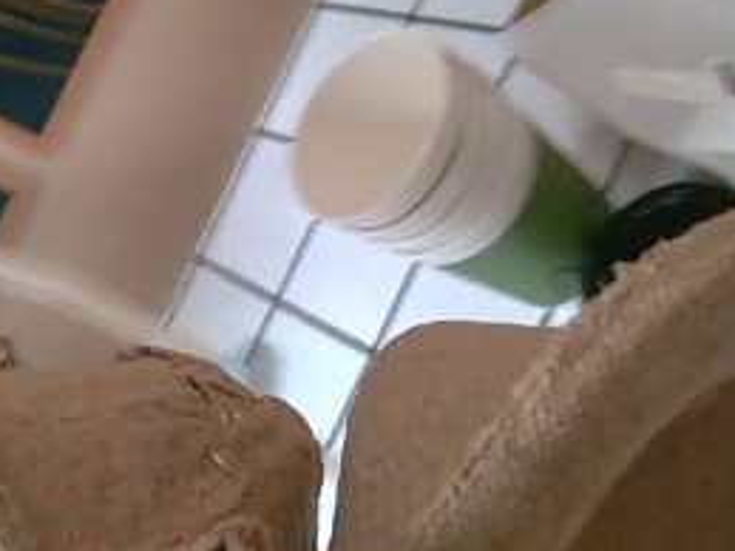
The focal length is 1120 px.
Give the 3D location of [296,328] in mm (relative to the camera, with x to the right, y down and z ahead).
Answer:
(-45, 32, 690)

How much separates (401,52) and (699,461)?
0.38 m

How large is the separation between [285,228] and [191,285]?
94 mm

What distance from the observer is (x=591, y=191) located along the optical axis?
20.61 inches

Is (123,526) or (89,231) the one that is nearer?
(123,526)

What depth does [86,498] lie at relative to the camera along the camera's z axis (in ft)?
0.25

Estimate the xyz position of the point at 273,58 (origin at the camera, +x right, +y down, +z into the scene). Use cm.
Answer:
(-6.9, -15.8, 80.8)

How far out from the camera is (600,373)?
68 millimetres

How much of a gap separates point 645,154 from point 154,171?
0.41 m

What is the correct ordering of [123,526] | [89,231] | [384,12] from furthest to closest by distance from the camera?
1. [89,231]
2. [384,12]
3. [123,526]

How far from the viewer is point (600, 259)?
0.52m

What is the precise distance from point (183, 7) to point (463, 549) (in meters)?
0.79

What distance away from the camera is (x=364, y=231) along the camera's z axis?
46.0 cm

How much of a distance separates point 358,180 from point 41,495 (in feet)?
1.26

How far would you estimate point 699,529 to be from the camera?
0.11 m

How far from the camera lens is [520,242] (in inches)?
19.30

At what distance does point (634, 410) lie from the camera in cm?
6.9

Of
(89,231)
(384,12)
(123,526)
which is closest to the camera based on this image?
(123,526)

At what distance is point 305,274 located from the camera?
70.5 centimetres

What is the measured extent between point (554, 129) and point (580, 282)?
0.354 feet

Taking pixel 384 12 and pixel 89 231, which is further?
pixel 89 231

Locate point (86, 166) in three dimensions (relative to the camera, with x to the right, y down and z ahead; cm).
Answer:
(-20.6, -8.0, 80.5)
